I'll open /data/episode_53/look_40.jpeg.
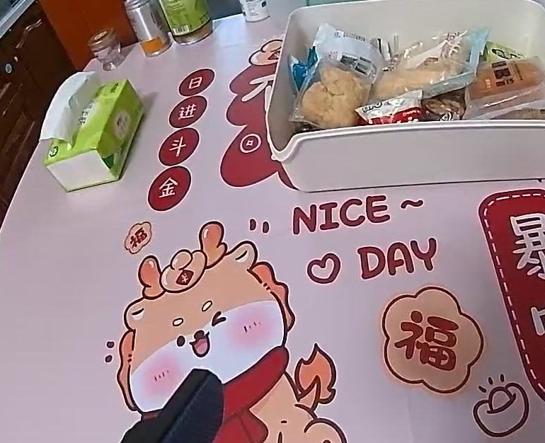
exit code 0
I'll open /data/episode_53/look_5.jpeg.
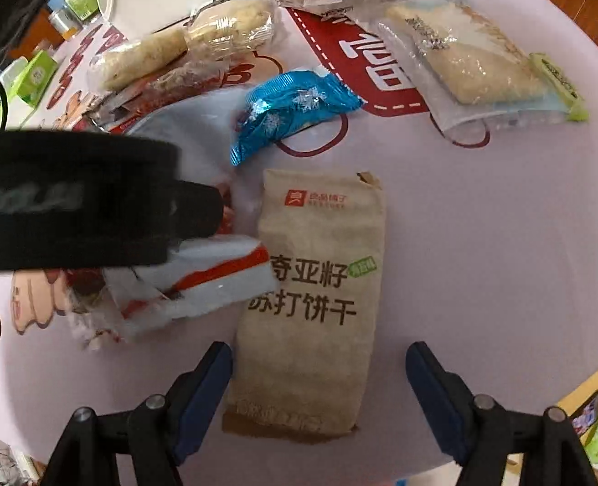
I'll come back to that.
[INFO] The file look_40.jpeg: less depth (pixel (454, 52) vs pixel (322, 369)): Pixel (322, 369).
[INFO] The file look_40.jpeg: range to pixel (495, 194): 0.376 metres.
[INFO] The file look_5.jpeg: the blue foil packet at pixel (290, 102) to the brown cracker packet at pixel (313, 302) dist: 0.097 metres.
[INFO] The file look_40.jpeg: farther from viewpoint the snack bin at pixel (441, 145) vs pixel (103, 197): Pixel (103, 197).
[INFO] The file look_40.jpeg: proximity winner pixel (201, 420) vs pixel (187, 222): Pixel (201, 420).
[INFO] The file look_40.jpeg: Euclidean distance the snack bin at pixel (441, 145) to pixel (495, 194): 0.084 metres.
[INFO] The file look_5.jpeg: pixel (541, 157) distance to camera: 0.125 metres.
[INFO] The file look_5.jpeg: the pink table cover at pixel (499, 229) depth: 0.119 metres.
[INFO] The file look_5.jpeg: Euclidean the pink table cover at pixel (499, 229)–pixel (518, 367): 0.074 metres.
